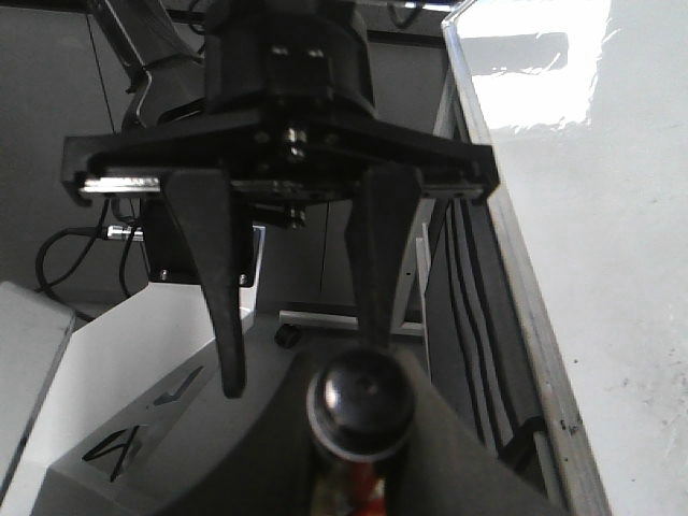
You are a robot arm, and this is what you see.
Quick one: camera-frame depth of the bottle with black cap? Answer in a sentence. The distance between the lens and the bottle with black cap is 7.7 cm.
